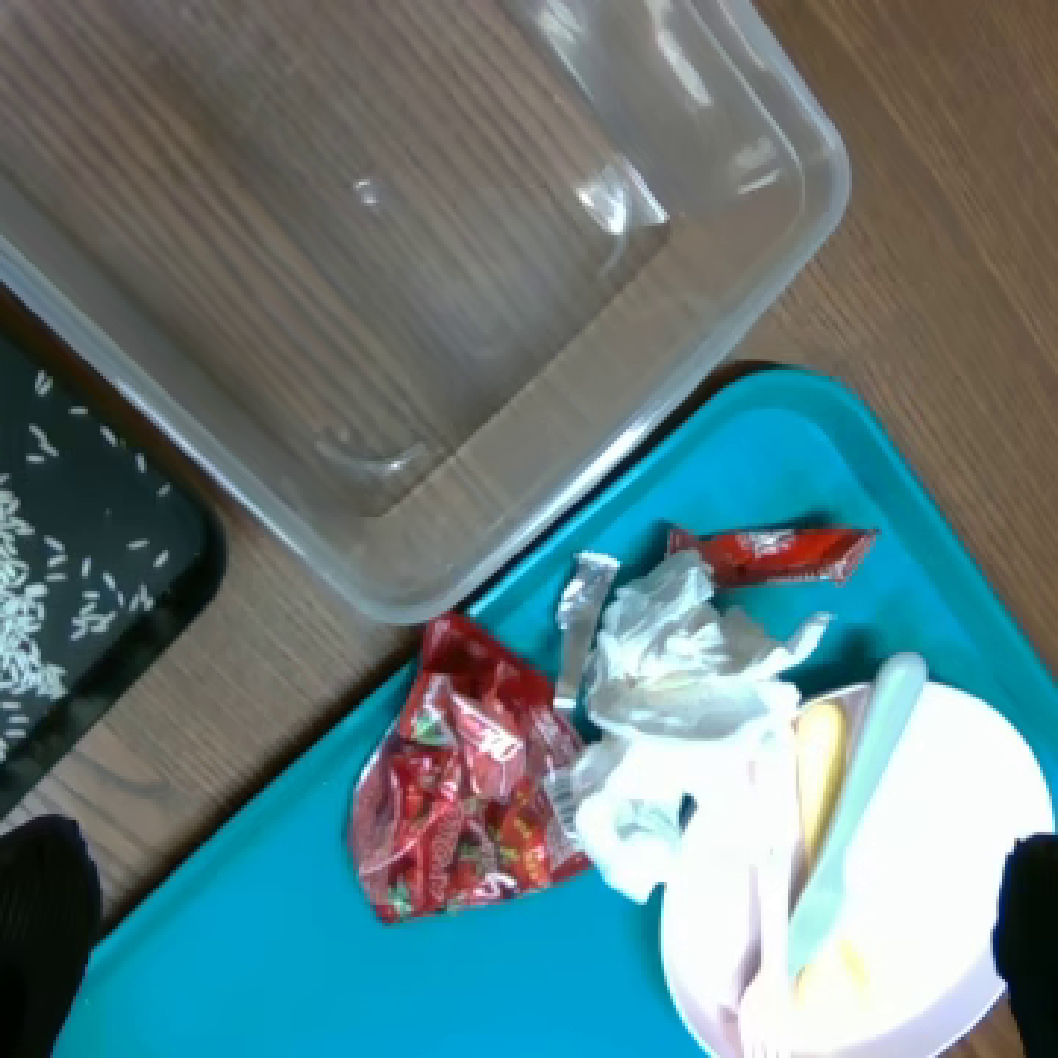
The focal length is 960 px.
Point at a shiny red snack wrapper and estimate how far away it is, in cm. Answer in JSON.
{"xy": [459, 836], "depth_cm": 34.5}
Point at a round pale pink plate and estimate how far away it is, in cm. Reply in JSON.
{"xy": [962, 803], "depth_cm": 41.8}
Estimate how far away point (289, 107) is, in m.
0.315
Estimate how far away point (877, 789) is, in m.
0.406
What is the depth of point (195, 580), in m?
0.325
